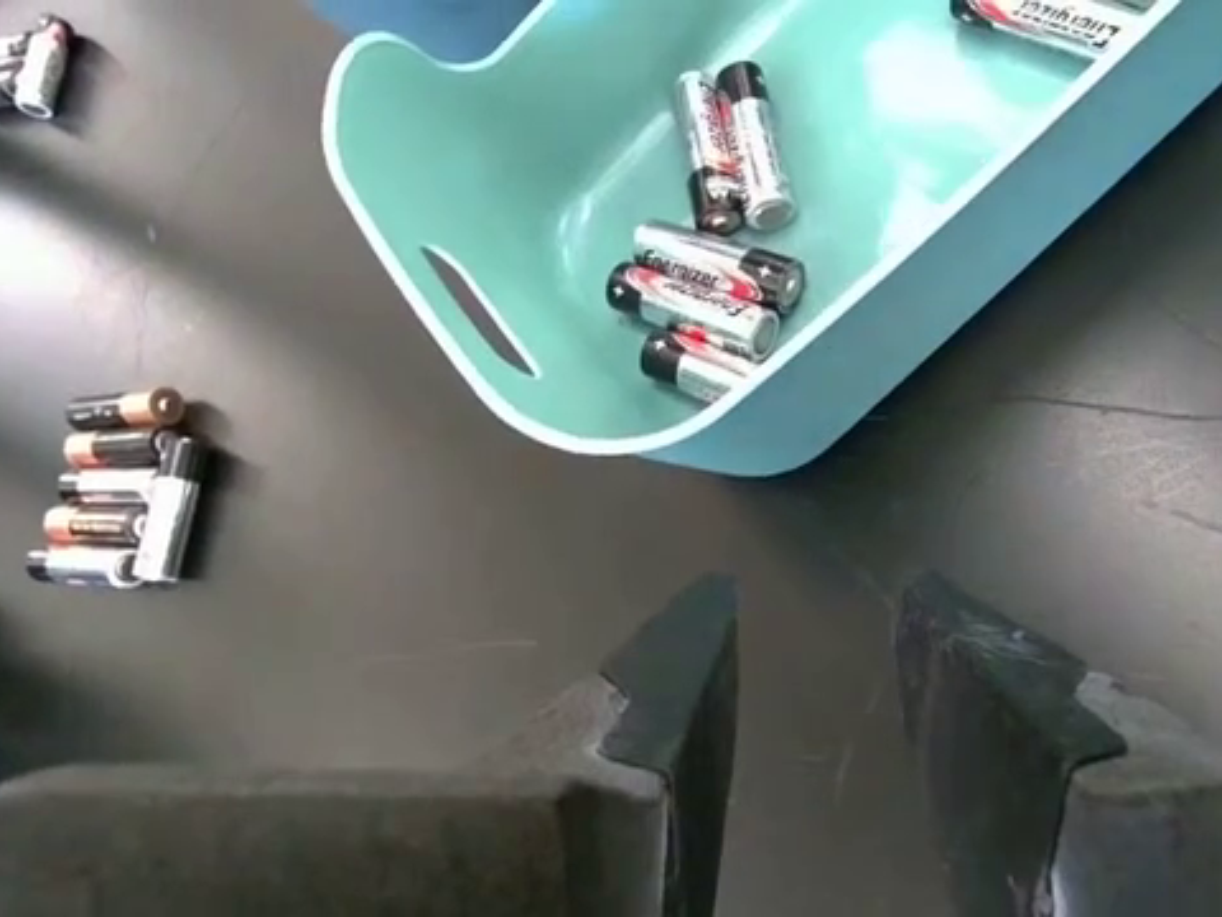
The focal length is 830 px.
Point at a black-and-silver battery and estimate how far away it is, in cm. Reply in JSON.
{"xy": [174, 495], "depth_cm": 28.4}
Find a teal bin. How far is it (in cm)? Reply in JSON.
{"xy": [961, 131], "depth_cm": 21.6}
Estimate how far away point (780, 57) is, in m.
0.242
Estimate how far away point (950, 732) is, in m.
0.082
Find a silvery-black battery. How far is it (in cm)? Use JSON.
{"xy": [767, 212], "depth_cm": 22.1}
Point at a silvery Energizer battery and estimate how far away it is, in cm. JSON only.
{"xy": [757, 276], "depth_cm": 21.4}
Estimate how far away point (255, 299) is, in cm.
31.3
